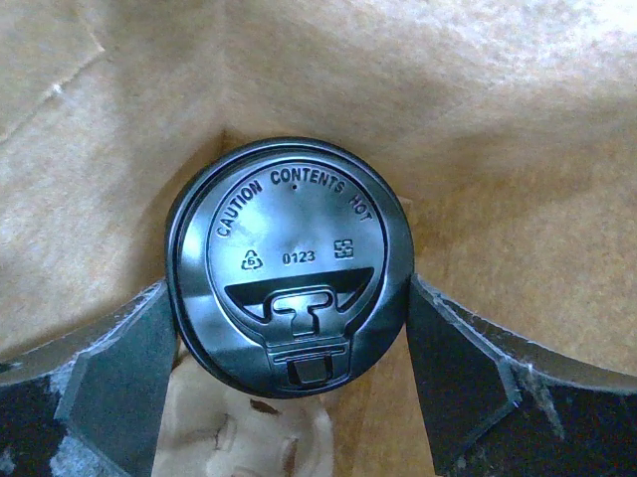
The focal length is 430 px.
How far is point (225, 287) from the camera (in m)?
0.115
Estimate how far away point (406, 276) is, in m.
0.123
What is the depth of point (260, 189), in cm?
11.6
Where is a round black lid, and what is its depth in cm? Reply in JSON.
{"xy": [292, 245], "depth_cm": 11.8}
